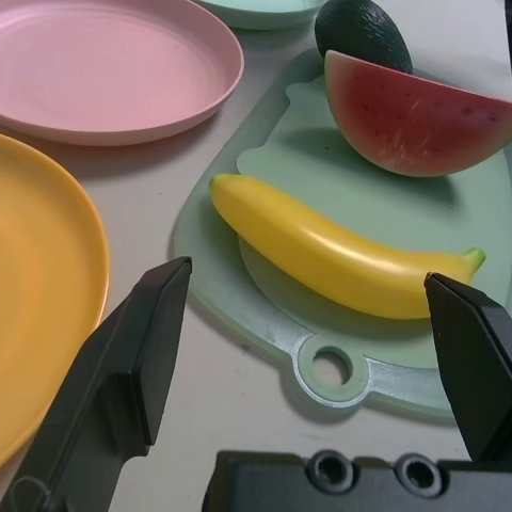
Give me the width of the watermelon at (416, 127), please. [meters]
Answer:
0.062 m.
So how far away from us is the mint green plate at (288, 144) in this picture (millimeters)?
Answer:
305 mm.
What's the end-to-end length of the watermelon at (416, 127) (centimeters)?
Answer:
12.0 cm.
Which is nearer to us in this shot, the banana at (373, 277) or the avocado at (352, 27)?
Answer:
The banana.
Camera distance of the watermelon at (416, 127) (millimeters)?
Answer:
286 mm.
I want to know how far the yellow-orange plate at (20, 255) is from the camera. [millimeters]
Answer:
209 mm.
